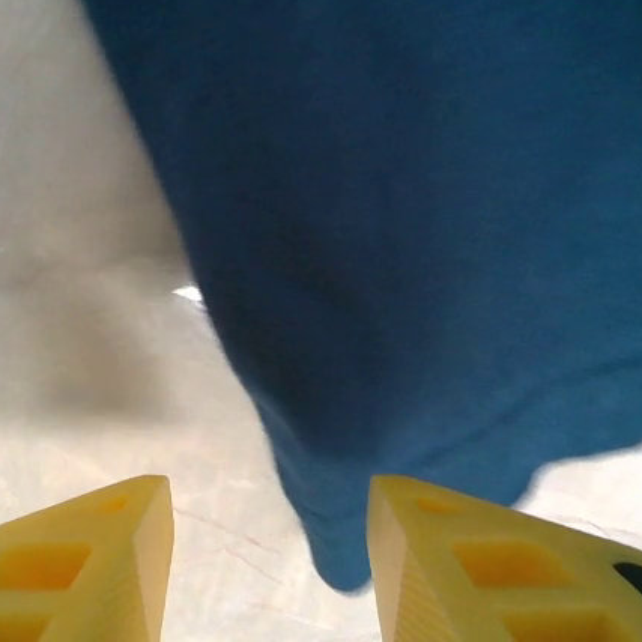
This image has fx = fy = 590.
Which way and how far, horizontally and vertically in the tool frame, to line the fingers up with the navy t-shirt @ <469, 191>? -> 3.2cm right, 4.5cm up.
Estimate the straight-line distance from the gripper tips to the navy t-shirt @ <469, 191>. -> Around 5.9cm.
